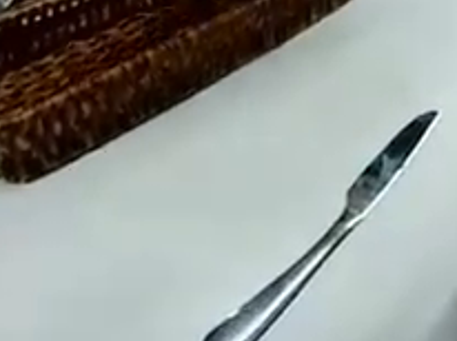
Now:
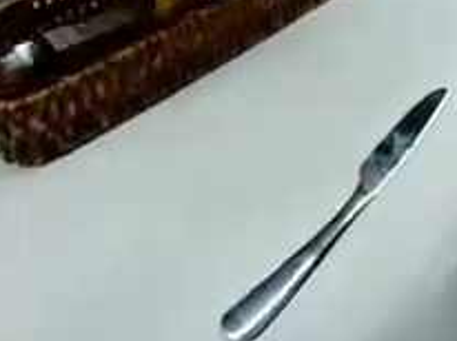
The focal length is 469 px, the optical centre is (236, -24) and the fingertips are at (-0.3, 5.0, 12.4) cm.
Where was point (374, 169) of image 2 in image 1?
[362, 192]
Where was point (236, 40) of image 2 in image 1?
[225, 61]
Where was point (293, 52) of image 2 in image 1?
[283, 72]
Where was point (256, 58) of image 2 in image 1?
[245, 79]
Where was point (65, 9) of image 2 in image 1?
[54, 27]
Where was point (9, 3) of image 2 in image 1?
out of view
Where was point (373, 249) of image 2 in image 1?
[366, 264]
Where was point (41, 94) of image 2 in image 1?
[27, 113]
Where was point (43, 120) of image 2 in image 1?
[28, 139]
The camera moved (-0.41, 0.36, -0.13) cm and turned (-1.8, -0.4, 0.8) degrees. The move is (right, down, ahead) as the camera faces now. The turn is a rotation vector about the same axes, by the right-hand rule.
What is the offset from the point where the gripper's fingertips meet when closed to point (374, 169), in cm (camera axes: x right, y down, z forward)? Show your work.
In image 1: (362, 192)
Lens distortion: too large to triangulate
Depth by eye ≈ 25.2 cm
Right of the camera ≈ 8.1 cm
Down from the camera ≈ 11.4 cm
Offset = (right, down, depth) - fingertips = (8.1, 11.4, 25.2) - (-0.3, 5.0, 12.4) = (8.4, 6.4, 12.8) cm
Would the fingertips close on that exact spot? no
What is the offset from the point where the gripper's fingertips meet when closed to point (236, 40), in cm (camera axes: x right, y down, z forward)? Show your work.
In image 1: (225, 61)
Lens distortion: small
Without the rotation = (225, 61) rotated by (1.8, 0.4, -0.8) degrees = (229, 46)
Parallax in x = 229 - 236 = -7 px, too small to triangulate
Depth by eye ≈ 31.2 cm
Right of the camera = (x - centre x) · depth / focal length = (236 - 236) · 31.2 / 469 = 0.0 cm
Down from the camera = (y - centre y) · depth / focal length = (40 - (-24)) · 31.2 / 469 = 4.3 cm
Offset = (right, down, depth) - fingertips = (0.0, 4.3, 31.2) - (-0.3, 5.0, 12.4) = (0.3, -0.7, 18.8) cm
Would the fingertips close on that exact spot? no
